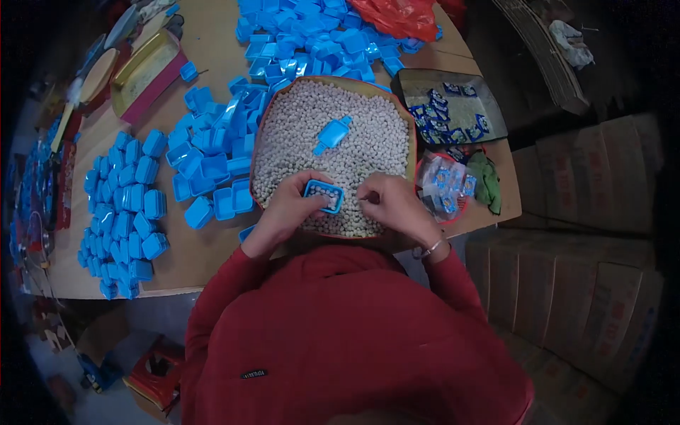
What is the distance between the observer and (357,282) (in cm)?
27.1

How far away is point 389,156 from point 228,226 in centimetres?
34.7

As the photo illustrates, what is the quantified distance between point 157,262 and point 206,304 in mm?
246

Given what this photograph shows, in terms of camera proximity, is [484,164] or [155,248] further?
[484,164]

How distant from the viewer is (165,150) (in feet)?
1.207

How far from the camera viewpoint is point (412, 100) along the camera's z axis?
0.433 m

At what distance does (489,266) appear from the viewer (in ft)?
3.401

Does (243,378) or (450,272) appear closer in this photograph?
(243,378)

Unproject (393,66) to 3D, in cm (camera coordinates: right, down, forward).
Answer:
(13.0, -37.0, 41.6)

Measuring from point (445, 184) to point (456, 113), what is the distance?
0.692 feet

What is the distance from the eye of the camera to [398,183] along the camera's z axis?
12.11 inches

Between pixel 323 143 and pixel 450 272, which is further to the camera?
pixel 323 143

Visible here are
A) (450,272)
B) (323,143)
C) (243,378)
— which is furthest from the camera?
(323,143)

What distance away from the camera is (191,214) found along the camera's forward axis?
341mm

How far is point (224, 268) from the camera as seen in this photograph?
0.930 feet

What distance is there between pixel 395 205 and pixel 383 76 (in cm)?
34.3

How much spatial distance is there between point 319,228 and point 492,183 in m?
0.419

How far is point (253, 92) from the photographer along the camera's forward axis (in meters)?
0.352

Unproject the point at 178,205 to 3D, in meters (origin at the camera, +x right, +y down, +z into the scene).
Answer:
(-0.352, -0.032, 0.380)

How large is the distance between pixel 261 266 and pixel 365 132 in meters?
0.310

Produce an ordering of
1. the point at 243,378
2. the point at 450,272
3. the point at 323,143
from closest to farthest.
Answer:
the point at 243,378 → the point at 450,272 → the point at 323,143

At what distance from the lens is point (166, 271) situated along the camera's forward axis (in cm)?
37.0

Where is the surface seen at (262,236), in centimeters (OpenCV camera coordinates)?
(-10.5, 2.1, 28.3)
